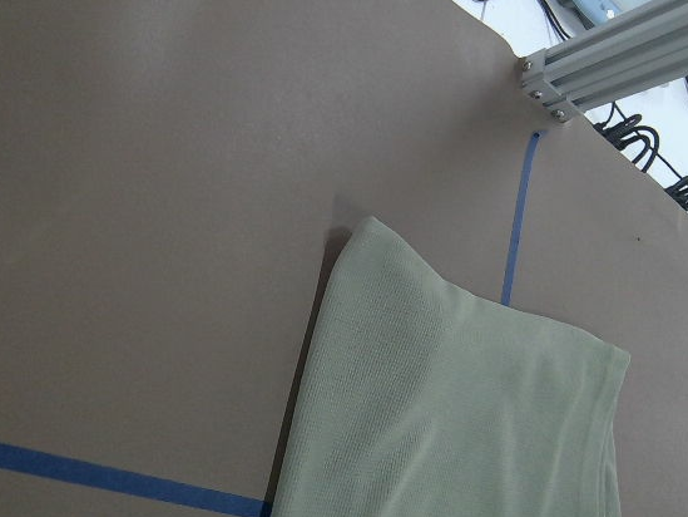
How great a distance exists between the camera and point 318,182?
14.67 inches

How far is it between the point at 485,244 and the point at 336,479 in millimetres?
217

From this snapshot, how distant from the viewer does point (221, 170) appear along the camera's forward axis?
332 mm

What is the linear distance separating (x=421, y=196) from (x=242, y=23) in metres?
0.170

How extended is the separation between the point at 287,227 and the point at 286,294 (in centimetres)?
4.1

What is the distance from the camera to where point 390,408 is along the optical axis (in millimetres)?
380

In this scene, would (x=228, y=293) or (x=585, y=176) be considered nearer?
(x=228, y=293)

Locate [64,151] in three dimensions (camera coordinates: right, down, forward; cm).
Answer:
(-13.7, -5.2, 28.2)

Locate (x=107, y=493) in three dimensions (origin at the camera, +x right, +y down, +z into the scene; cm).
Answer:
(-11.2, 11.1, 27.3)

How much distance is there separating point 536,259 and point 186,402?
0.323 metres

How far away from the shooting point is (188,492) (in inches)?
11.66

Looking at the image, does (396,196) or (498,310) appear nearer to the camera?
(396,196)

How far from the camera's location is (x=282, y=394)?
33.7 centimetres

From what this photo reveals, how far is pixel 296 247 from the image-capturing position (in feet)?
1.167

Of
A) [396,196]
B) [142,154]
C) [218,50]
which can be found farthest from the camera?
[396,196]

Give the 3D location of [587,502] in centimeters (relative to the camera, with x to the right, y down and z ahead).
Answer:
(20.4, 20.4, 49.3)

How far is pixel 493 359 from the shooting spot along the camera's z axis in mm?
446

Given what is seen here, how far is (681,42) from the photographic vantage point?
1.375ft

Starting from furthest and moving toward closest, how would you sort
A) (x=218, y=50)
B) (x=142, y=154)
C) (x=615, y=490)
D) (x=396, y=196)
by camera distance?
(x=615, y=490) > (x=396, y=196) > (x=218, y=50) > (x=142, y=154)

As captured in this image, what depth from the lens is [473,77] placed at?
0.478 m

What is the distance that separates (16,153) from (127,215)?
5.7 centimetres

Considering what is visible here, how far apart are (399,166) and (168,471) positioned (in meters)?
0.249

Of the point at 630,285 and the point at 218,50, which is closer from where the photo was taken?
the point at 218,50
